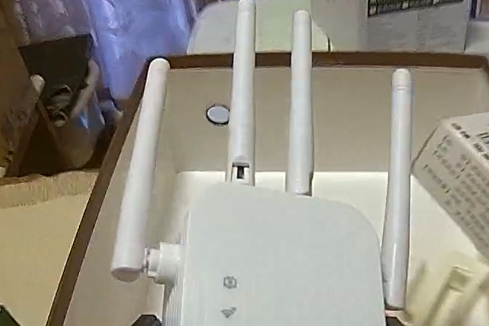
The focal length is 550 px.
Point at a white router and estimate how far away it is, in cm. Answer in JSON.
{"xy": [279, 298], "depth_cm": 12.8}
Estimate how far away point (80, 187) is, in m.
0.879
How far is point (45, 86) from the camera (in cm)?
137.1
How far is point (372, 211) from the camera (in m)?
0.421
